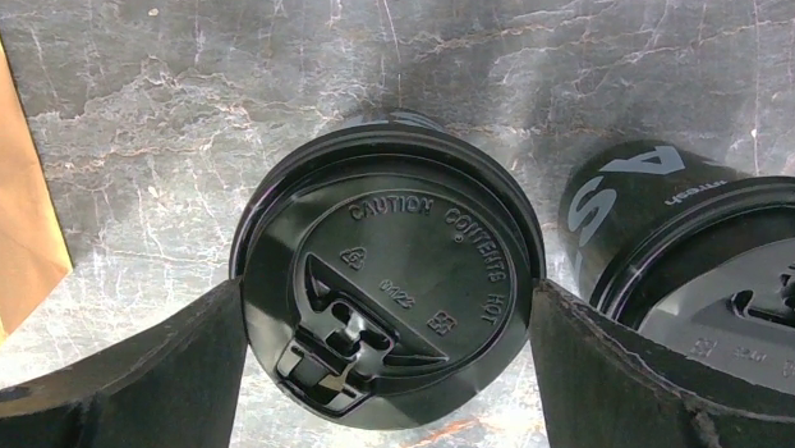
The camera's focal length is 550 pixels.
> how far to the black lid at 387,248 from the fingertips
0.014m.
